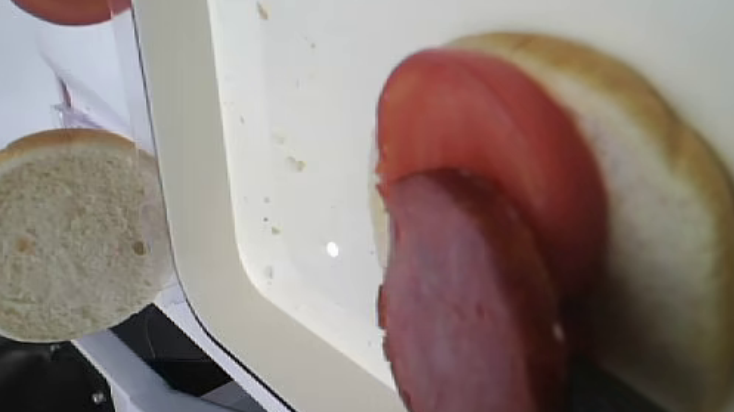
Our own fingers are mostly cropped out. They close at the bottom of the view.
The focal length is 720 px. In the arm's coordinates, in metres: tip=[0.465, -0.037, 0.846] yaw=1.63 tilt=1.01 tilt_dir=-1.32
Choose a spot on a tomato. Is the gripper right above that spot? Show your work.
Tomato: at (461, 110)
Where the gripper would land: (419, 350)
Gap right in the picture ≈ -0.018 m, ignoring height (the point only appears right of the landing spot because of the viewpoint)
Gap up in the picture ≈ 0.036 m
Picture right, in the arm's axes = (cos(yaw), sin(yaw)) = (cos(1.63), sin(1.63)) = (-0.059, 0.998)
Picture up, in the arm's axes = (-sin(yaw), cos(yaw)) = (-0.998, -0.059)
Move = gap right × picture right + gap up × picture up = -0.018 × (-0.059, 0.998) + 0.036 × (-0.998, -0.059) = (-0.035, -0.020) m
Target = tip + move = (0.465, -0.037) + (-0.035, -0.020) = (0.430, -0.057) m
Distance to move = √((-0.035)² + (-0.020)²) = 0.040 m
Lined up (within 0.02 m)? 0.040 ≥ 0.02, so no
